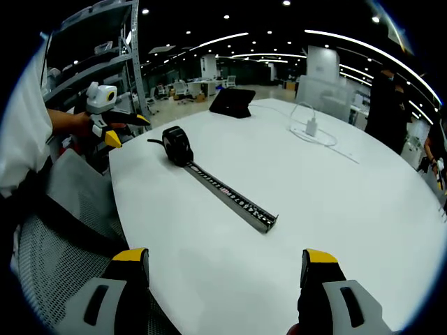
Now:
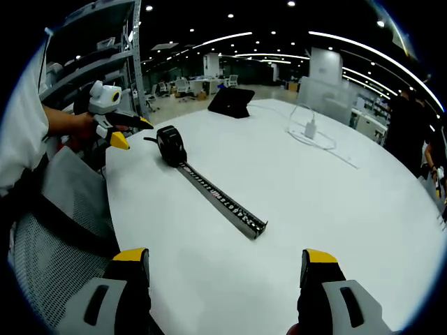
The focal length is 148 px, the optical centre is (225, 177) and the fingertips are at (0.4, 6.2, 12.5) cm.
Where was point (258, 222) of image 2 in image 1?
[269, 216]
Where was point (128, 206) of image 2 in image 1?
[133, 206]
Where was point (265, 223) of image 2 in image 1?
[275, 217]
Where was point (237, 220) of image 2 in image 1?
[248, 216]
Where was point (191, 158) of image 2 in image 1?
[198, 157]
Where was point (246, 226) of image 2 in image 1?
[258, 220]
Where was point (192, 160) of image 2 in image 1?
[198, 160]
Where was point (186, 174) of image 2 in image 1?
[194, 173]
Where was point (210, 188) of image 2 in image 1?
[219, 185]
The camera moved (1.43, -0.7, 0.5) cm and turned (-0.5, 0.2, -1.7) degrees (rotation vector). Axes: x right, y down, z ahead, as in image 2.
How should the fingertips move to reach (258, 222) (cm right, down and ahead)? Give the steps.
Same point in image 1: (269, 216)
Lens distortion: small
Corrected for the turn = (269, 216) rotated by (0.5, -0.2, 1.7) degrees = (267, 216)
Disparity in x = 267 - 258 = 9 px, too small to triangulate
Depth by eye ~ 20.3 cm
Right of the camera ~ 4.7 cm
Down from the camera ~ 6.5 cm
From the fingertips = (right, down, depth) - fingertips = (4.7, 6.5, 20.3) - (0.4, 6.2, 12.5) = (4.3, 0.3, 7.8) cm
If I closed now, would that point be between the fingertips? no
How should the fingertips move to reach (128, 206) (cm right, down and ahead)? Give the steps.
Same point in image 1: (133, 206)
Lens distortion: too large to triangulate
Depth by eye ~ 23.6 cm
Right of the camera ~ -18.5 cm
Down from the camera ~ 5.5 cm
From the fingertips = (right, down, depth) - fingertips = (-18.5, 5.5, 23.6) - (0.4, 6.2, 12.5) = (-18.9, -0.7, 11.1) cm
If I closed now, would that point be between the fingertips? no
